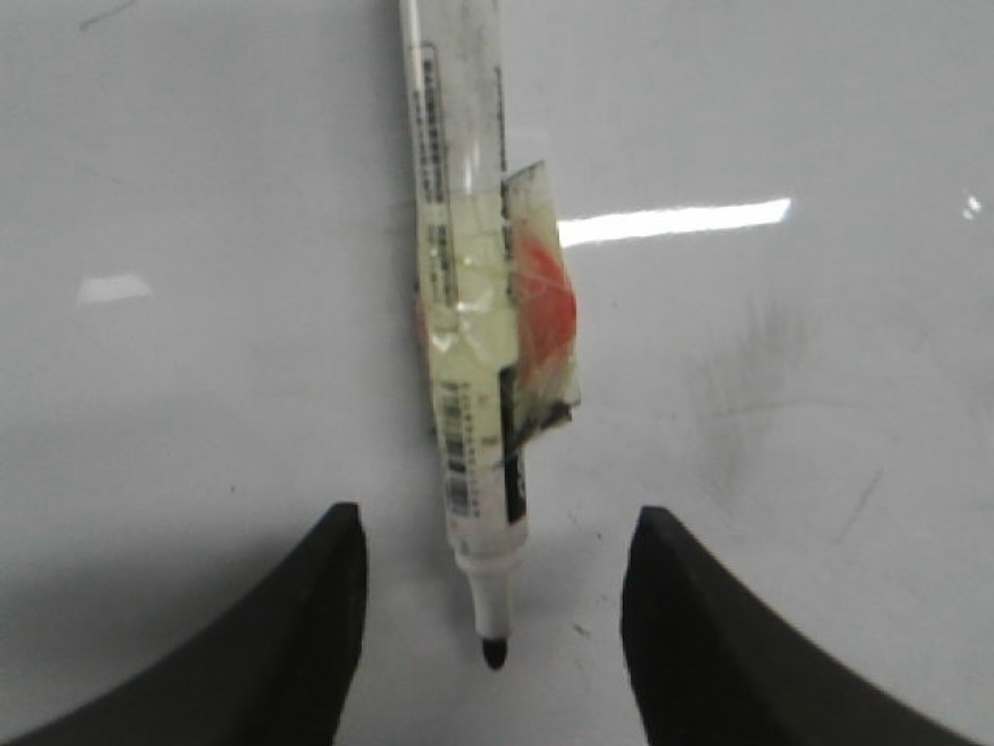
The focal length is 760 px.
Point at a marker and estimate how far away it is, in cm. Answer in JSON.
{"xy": [451, 34], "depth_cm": 11.3}
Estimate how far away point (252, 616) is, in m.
0.079
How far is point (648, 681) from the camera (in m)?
0.103
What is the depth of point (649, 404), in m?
0.153
